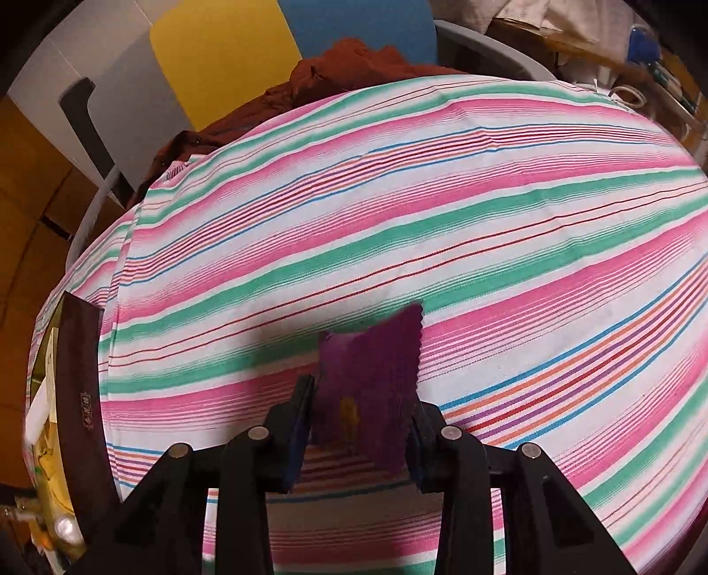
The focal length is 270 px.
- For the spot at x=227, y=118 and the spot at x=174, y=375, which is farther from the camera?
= spot at x=227, y=118
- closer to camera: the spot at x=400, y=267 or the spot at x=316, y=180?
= spot at x=400, y=267
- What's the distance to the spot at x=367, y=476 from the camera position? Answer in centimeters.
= 11.1
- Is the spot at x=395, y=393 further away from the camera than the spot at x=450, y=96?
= nope
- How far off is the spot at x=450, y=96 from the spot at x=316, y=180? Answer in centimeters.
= 15.8
